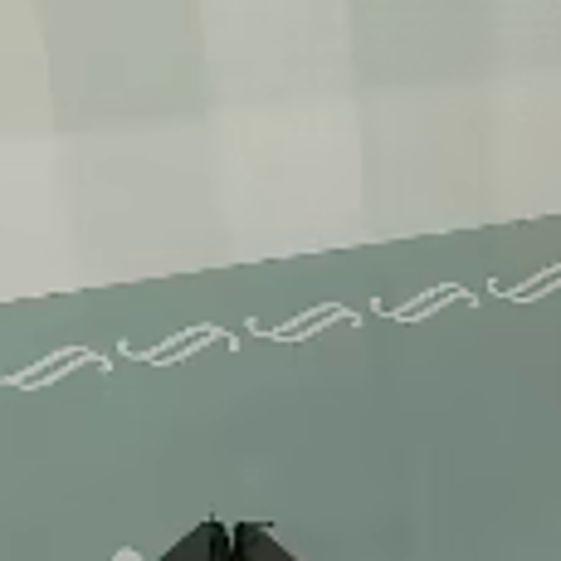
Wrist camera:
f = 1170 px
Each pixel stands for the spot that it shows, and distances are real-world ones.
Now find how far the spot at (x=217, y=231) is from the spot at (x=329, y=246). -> Around 3.1 cm
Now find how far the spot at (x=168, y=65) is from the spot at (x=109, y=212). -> Around 4.0 cm
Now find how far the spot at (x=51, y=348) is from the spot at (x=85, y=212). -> Around 3.6 cm
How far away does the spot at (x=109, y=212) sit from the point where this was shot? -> Around 30.1 cm
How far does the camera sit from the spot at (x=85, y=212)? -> Around 29.9 cm
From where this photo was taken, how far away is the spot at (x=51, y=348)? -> Around 30.1 cm
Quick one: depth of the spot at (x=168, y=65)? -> Around 30.0 cm
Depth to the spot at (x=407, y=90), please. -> Around 31.9 cm
